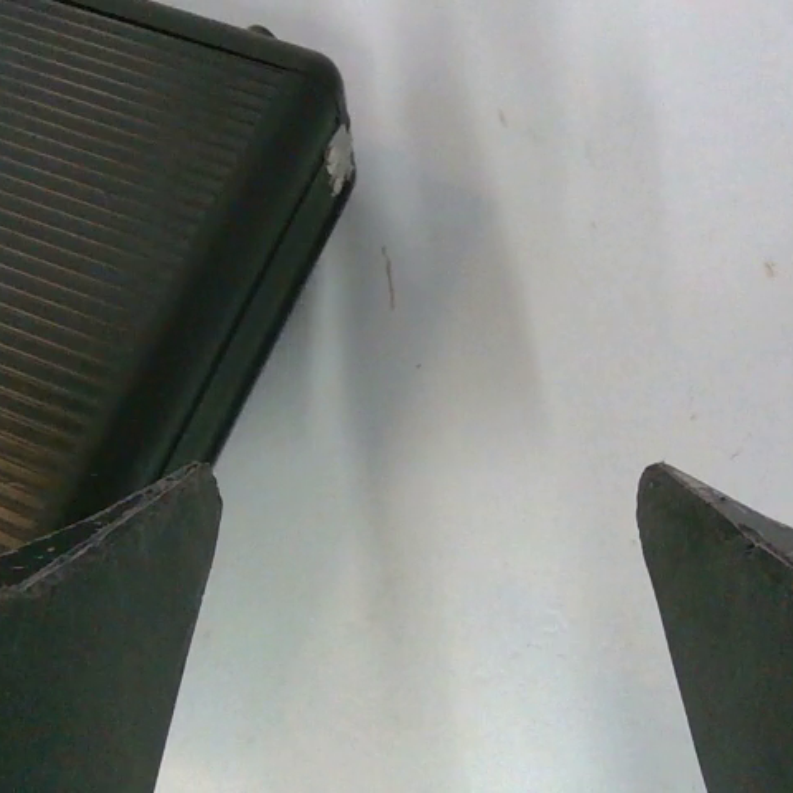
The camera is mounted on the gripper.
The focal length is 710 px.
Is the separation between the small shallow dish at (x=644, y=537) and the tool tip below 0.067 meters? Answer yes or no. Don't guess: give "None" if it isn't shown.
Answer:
None
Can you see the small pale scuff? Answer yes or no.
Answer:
yes
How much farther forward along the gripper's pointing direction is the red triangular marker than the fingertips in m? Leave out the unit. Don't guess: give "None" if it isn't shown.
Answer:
None
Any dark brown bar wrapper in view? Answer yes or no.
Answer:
no
